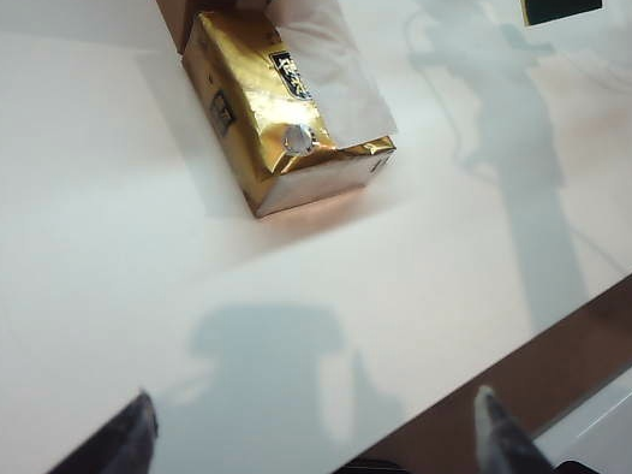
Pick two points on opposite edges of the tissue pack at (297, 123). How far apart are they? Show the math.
True size ≈ 14.3 cm
Endpoints: (243, 10), (331, 195)
Apparent size = √((331 − 243)² + (195 − 10)²) = 205 px
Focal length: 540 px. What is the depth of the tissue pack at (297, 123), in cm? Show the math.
Distance = focal length × true size ÷ apparent size = 540 × 14.3 ÷ 205 = 37.7 cm
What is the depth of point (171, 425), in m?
0.30
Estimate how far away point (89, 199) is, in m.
0.34
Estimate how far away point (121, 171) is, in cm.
35.6
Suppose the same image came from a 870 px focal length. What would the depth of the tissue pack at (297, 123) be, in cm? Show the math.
Distance = focal length × true size ÷ apparent size = 870 × 14.3 ÷ 205 = 60.7 cm
